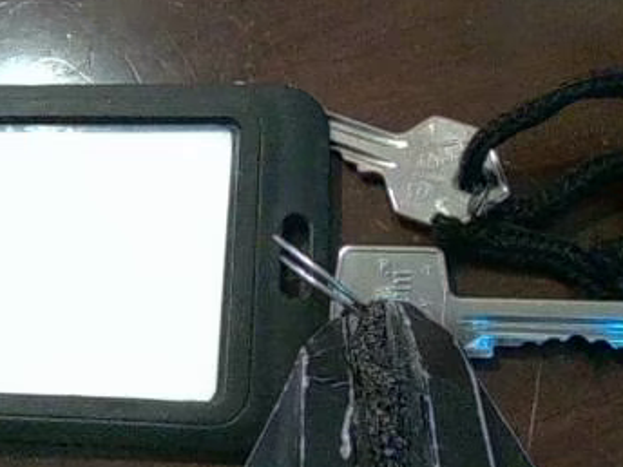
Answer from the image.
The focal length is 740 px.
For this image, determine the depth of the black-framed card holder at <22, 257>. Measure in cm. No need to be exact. That's 12 cm.
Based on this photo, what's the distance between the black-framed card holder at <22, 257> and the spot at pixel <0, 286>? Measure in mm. Around 6 mm.
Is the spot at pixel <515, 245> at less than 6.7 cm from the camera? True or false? false
